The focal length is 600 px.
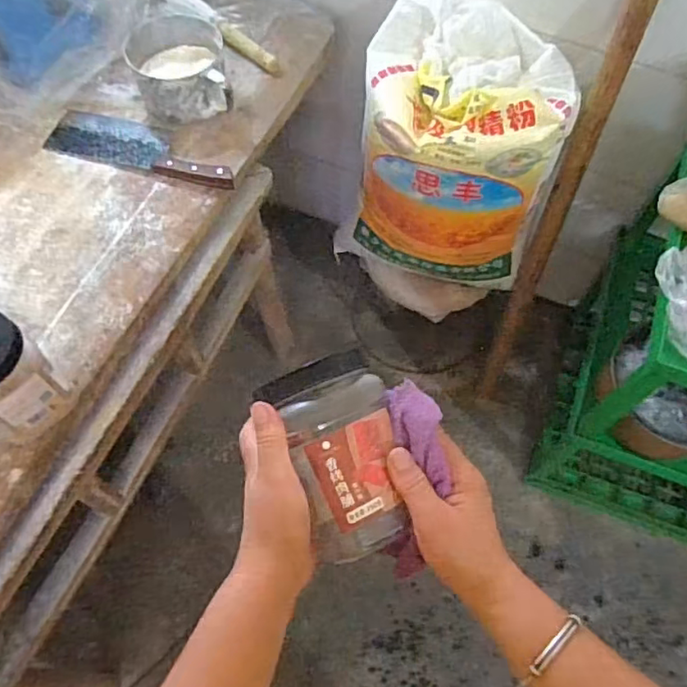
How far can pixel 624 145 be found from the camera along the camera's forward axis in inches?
45.14

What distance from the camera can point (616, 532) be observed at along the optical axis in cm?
134.0

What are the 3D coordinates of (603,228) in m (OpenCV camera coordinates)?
(0.561, -0.248, 1.258)

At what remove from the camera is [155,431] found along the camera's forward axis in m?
0.962

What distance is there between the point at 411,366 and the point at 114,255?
3.006 ft

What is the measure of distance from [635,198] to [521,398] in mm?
536

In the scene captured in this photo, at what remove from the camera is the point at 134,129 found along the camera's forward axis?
0.959 meters

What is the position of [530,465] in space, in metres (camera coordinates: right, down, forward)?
(0.464, 0.300, 1.452)

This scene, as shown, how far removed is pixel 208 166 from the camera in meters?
0.898

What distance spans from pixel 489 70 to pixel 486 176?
17.0 centimetres

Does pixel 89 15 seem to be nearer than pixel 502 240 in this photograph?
Yes

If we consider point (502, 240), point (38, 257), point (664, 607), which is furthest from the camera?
point (664, 607)

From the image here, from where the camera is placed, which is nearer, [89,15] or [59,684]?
[89,15]

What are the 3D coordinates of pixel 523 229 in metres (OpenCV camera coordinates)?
(0.352, -0.222, 1.147)

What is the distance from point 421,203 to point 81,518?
756 mm

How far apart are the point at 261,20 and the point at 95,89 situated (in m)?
0.315

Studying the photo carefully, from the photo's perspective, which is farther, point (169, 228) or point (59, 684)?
point (59, 684)

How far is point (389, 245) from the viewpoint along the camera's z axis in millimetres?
1184

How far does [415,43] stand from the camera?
3.348 ft

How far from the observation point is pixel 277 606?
0.373 m

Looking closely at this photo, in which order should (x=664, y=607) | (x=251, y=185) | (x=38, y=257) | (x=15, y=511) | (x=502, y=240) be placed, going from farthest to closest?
(x=664, y=607)
(x=502, y=240)
(x=251, y=185)
(x=38, y=257)
(x=15, y=511)

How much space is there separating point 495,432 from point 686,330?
2.538 ft

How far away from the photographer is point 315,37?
105.2 cm
